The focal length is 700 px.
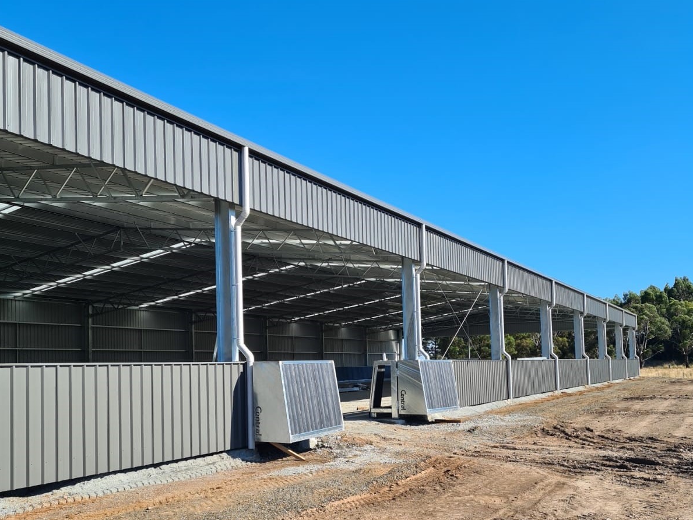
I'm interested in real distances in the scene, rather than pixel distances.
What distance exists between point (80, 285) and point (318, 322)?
26.5 meters

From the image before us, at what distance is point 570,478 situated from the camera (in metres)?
12.5

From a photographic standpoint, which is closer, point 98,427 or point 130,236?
point 98,427

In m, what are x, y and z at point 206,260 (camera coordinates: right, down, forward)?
(-6.23, 0.01, 31.16)

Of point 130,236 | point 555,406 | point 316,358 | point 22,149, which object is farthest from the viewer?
point 316,358

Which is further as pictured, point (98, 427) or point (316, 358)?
point (316, 358)

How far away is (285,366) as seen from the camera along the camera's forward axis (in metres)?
15.9

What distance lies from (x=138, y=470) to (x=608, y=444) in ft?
37.8

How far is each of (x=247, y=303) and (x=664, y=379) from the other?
115 ft

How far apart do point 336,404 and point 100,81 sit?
9.61 m

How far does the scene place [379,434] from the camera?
768 inches

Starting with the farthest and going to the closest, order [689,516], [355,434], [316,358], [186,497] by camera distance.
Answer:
[316,358]
[355,434]
[186,497]
[689,516]

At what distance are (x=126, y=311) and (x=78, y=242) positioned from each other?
17.4 m

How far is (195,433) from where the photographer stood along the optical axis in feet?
47.1

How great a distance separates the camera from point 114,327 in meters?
41.7

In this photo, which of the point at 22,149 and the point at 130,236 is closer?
the point at 22,149

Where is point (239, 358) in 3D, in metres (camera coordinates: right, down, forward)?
(-2.78, 2.58, 18.26)

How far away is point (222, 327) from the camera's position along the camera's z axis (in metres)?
16.2

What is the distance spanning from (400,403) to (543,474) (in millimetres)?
10148

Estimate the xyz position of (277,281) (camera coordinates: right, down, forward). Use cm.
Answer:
(-372, 115, 3785)

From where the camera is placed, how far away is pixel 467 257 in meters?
29.8

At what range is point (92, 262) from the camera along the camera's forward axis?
30.0m

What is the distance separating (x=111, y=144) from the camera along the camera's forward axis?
13.4m
